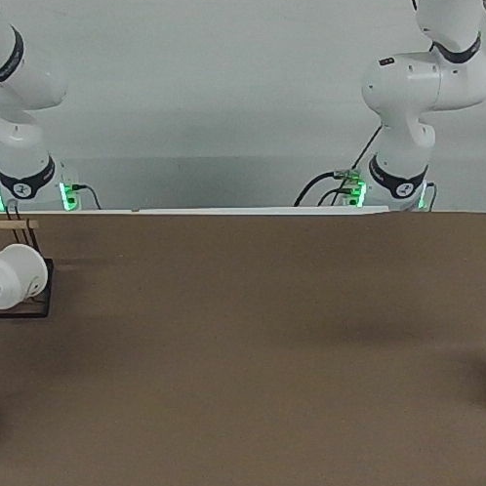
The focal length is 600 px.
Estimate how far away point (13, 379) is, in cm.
100.9
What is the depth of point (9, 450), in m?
0.93
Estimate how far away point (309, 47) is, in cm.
161.5
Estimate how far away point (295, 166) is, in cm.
194.2
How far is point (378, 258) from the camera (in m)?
1.19
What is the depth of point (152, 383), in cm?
101.1
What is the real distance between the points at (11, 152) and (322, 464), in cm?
85.2
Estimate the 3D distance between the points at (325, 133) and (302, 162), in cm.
12.5
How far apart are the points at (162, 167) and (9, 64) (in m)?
0.92
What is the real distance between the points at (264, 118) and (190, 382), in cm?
107.5
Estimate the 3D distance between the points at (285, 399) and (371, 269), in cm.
34.6
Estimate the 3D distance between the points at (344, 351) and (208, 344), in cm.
23.9
